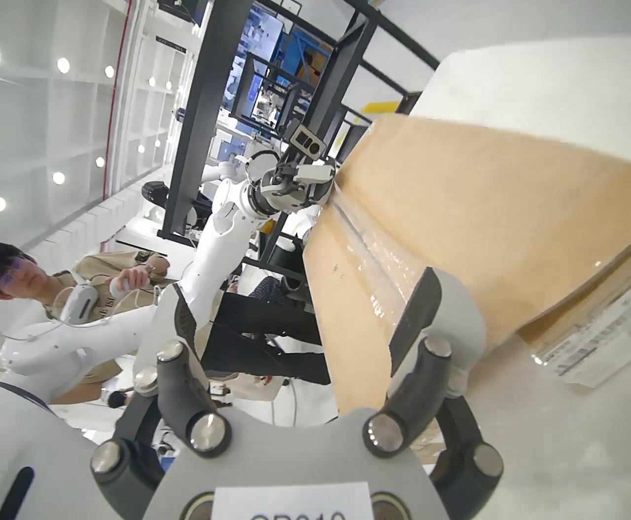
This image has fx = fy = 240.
(1) is the box at column 468, row 197 closer than 0.3 metres to the camera
(Y/N)
Solution: Y
(2) What depth does the camera see the spot at column 480, row 456 at, in m? Round it.
Solution: 0.06
(3) From where this photo was taken, how far away is the spot at column 54, row 329, in m? Round it.
Solution: 0.44
